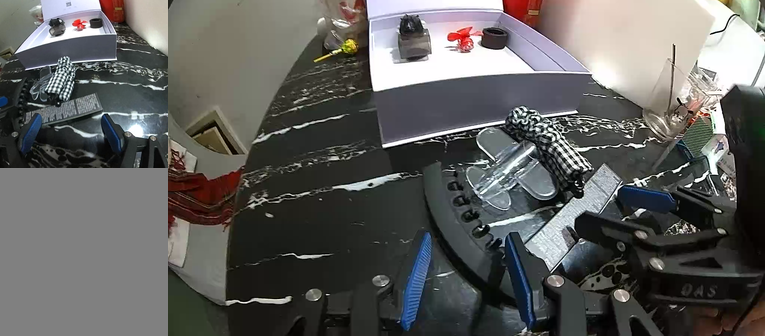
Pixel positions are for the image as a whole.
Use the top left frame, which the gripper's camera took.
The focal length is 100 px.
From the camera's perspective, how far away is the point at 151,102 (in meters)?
0.12

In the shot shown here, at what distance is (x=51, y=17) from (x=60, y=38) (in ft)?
0.39

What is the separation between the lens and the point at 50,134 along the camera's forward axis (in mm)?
119

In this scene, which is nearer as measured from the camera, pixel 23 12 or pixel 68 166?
pixel 68 166

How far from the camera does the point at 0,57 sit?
0.64 metres

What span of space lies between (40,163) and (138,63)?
0.25 m

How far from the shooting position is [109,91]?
5.77 inches

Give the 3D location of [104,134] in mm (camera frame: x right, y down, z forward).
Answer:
(28, 64, 111)

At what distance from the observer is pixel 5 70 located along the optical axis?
0.25 meters

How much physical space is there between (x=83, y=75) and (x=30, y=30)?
670 millimetres

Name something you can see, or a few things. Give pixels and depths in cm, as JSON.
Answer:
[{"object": "flat printed strip", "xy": [70, 108], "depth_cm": 12.1}]

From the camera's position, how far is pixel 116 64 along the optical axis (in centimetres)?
17.9

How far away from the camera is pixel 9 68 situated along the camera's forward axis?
0.25m

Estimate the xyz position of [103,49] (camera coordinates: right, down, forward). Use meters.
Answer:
(0.037, -0.064, 0.167)

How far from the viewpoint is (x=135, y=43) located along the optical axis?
21.2 centimetres

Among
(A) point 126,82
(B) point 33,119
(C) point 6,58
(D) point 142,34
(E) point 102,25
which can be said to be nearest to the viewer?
(B) point 33,119

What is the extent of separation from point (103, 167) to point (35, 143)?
0.10 metres

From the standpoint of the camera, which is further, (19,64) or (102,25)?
(102,25)
